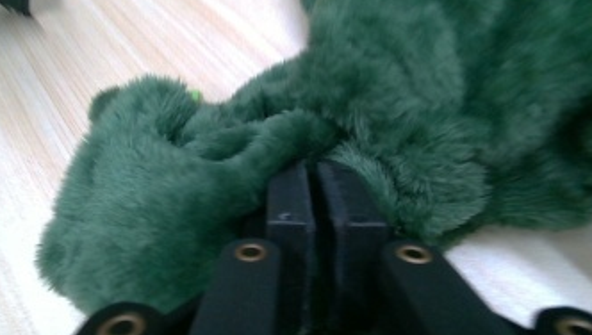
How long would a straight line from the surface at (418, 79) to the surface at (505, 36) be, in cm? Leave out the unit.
2.3
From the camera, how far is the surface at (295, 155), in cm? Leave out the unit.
9.2
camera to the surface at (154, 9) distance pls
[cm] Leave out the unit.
17.0
